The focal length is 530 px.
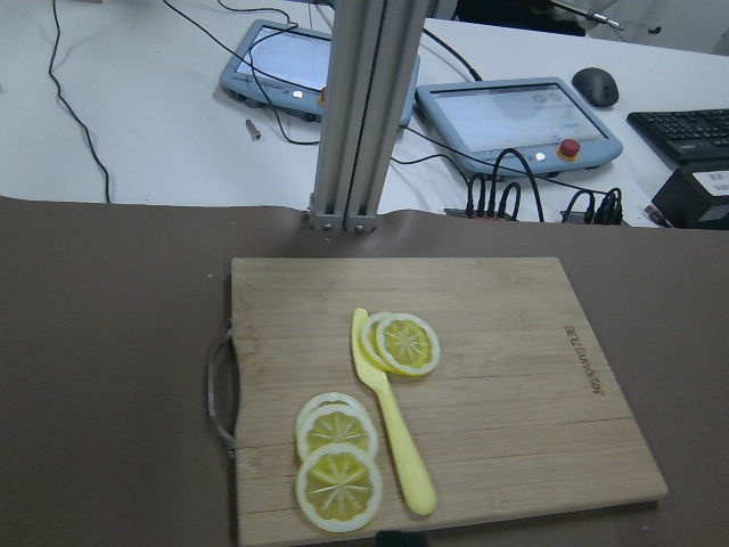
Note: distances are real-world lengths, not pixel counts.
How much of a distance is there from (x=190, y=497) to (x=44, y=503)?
0.09 m

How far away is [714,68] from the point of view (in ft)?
3.93

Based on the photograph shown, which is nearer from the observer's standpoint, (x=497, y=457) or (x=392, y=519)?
(x=392, y=519)

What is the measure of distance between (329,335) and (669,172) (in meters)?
0.74

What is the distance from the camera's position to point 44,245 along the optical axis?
47.1 centimetres

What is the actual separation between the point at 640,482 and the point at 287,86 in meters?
0.69

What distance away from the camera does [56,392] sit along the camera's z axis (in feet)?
1.29

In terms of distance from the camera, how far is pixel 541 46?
3.641 ft

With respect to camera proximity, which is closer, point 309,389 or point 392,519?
point 392,519

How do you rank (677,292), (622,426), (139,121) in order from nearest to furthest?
(622,426)
(677,292)
(139,121)

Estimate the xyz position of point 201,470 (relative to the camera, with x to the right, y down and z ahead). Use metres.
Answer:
(-0.116, 0.137, 0.376)

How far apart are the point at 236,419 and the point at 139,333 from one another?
0.369 ft

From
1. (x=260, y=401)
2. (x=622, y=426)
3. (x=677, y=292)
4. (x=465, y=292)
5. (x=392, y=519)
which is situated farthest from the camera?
(x=677, y=292)

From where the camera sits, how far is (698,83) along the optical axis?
1131 millimetres

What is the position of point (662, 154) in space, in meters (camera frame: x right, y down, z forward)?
(0.518, -0.213, 0.921)

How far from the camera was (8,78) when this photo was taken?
0.77 m

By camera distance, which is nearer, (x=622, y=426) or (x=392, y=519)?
(x=392, y=519)

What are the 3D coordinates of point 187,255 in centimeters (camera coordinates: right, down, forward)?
(-16.4, -1.9, 49.0)

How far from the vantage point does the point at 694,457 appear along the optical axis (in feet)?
1.48

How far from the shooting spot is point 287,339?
435 mm

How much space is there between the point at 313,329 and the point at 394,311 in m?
0.07

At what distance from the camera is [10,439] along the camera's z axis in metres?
0.37

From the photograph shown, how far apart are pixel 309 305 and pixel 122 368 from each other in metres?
0.15
